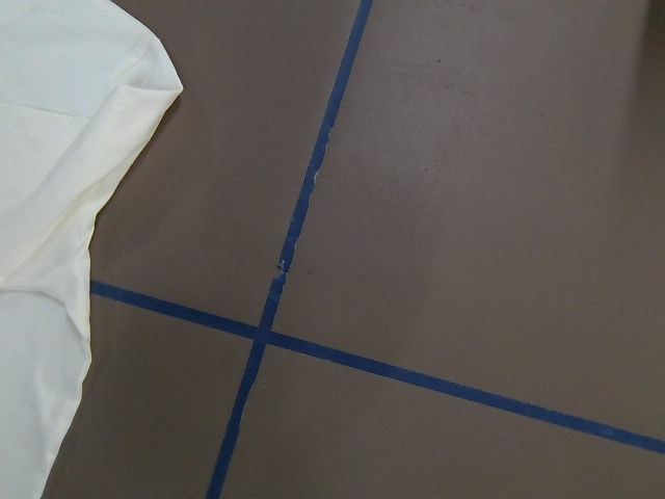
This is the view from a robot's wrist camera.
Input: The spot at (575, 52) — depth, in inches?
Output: around 17in
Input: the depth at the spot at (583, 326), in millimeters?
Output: around 386mm
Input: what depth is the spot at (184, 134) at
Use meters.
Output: around 0.39m
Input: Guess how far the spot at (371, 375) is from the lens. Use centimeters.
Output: around 37cm
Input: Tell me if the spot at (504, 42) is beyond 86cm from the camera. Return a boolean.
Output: false
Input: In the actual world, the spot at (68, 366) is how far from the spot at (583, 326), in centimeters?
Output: around 40cm
